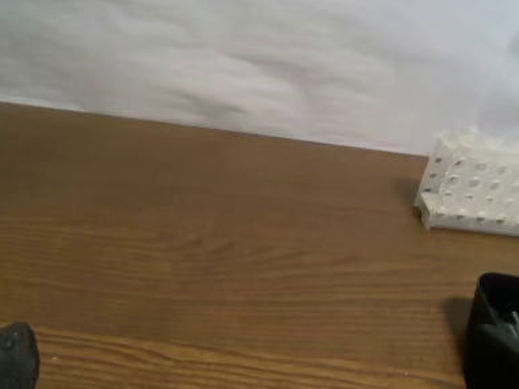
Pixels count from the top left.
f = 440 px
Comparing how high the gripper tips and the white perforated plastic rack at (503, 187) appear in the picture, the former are lower.
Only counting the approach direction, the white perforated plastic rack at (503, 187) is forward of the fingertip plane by 35.0 centimetres.
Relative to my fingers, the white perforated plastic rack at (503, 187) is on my right.
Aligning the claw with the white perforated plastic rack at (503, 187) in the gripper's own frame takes 24.1 centimetres to the right and 12.6 centimetres down.
